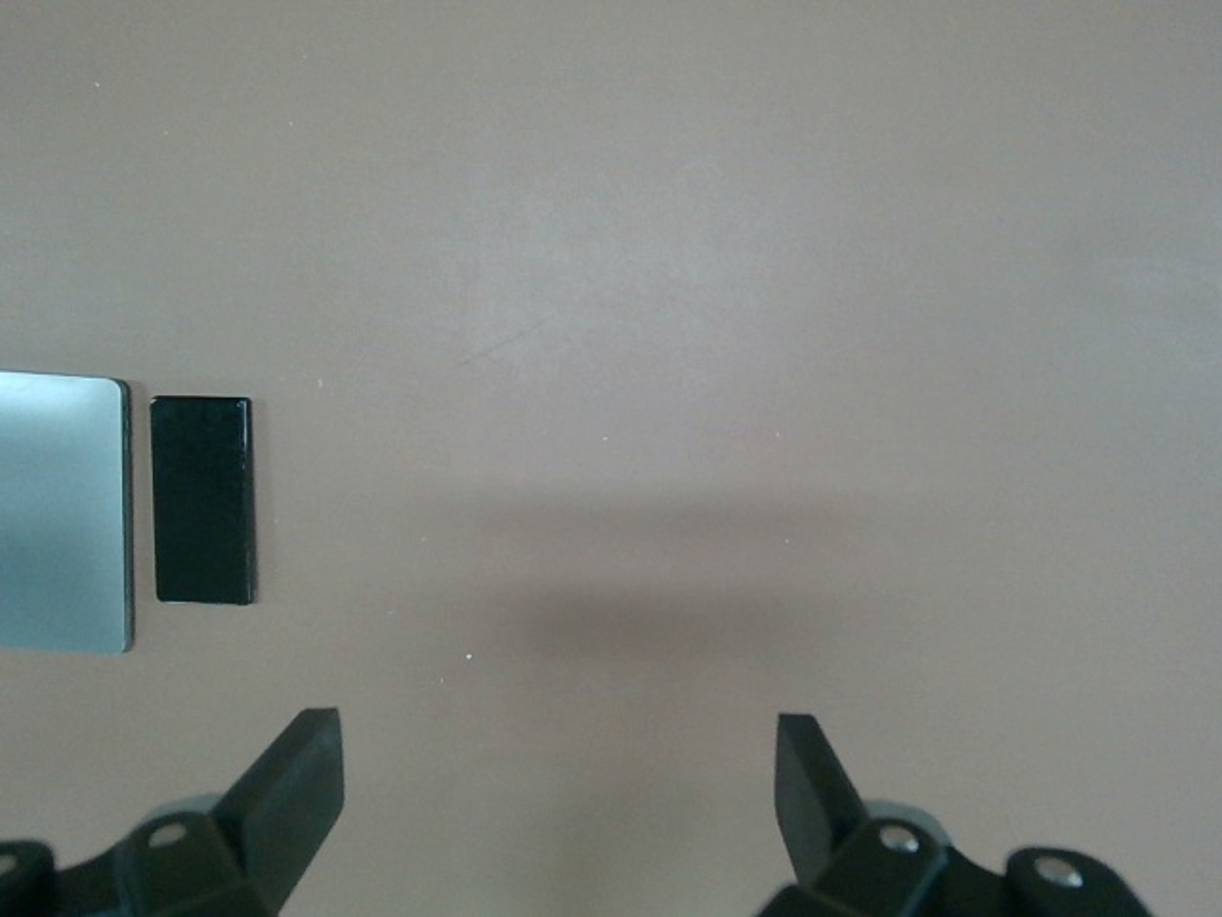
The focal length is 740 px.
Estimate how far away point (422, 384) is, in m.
0.545
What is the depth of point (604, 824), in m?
0.582
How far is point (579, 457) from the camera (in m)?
0.549
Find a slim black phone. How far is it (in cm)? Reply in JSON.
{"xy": [201, 434], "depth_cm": 54.4}
